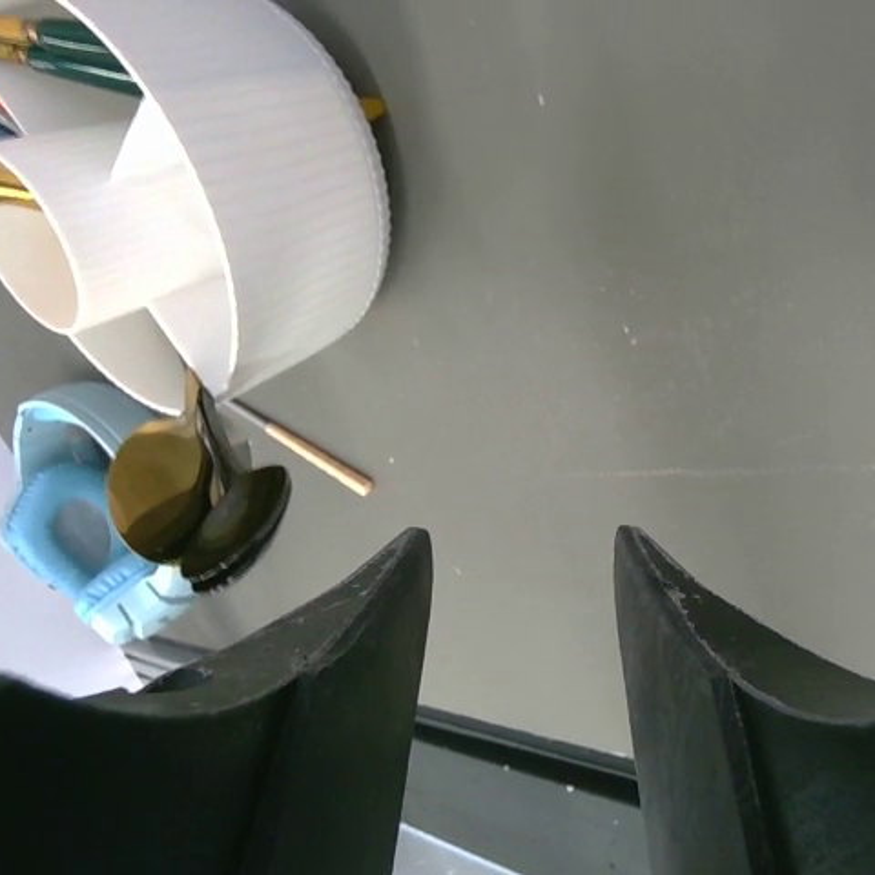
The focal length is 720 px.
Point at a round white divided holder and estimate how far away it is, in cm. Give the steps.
Location: (245, 174)
Opposite edges: (42, 205), (387, 205)
Size in the image = 387 − 42 = 345 px
Actual size ≈ 11.0 cm
Depth = focal length × actual size / size in the image = 720 × 11.0 / 345 = 23.0 cm
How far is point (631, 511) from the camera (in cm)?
30.6
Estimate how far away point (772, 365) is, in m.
0.240
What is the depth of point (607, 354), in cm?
27.4
